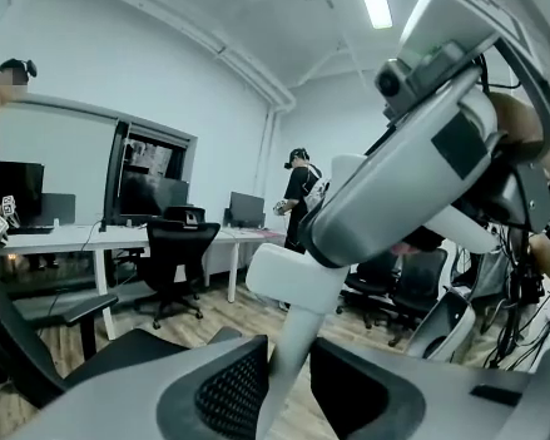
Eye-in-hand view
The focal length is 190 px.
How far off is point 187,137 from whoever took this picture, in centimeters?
Measured from the camera, point 187,137 is 208.7 cm away.
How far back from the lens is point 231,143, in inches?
From the lens, point 231,143 is about 99.0 in away.
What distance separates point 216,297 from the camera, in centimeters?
The depth of point 216,297 is 201.8 cm.
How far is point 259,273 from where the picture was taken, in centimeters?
Measured from the camera, point 259,273 is 8.6 cm away.
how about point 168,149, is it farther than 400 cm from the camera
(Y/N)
N
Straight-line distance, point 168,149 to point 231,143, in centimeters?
Taking depth into account, point 168,149 and point 231,143 are 81.0 cm apart.
